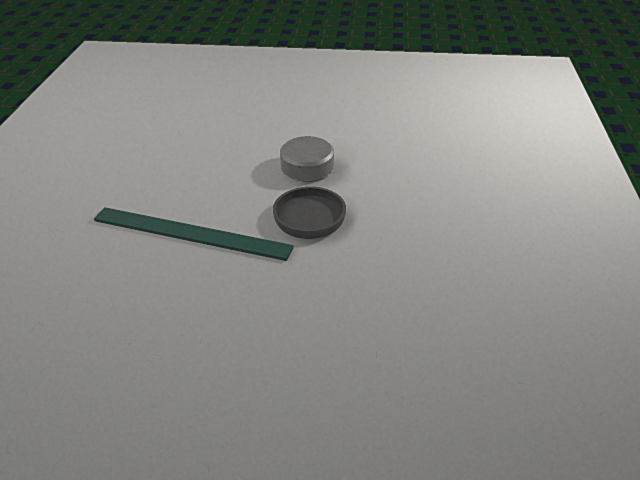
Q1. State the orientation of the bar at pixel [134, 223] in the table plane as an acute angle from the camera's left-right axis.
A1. 17°

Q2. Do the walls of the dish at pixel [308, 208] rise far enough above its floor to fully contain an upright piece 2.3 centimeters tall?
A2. no

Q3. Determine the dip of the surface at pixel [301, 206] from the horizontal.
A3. 0°

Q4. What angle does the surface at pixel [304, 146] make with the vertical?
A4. 90°

